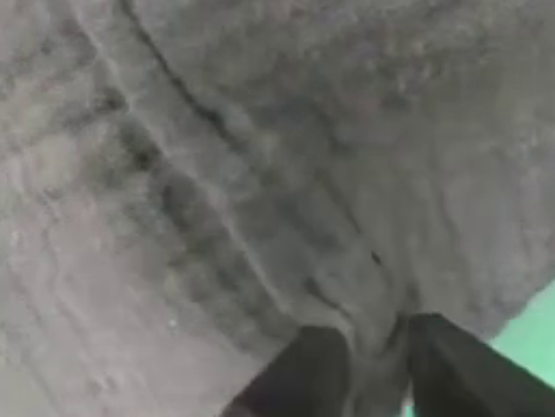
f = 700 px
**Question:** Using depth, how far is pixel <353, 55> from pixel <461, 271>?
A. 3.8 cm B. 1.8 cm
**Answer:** A.

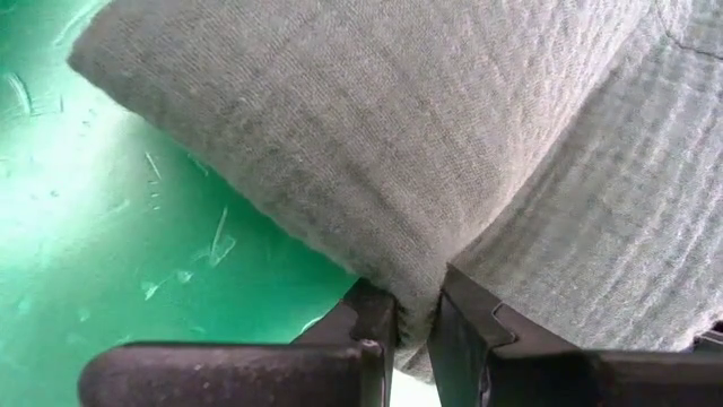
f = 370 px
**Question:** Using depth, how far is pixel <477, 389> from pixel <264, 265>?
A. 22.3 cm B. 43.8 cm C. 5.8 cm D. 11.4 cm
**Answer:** C.

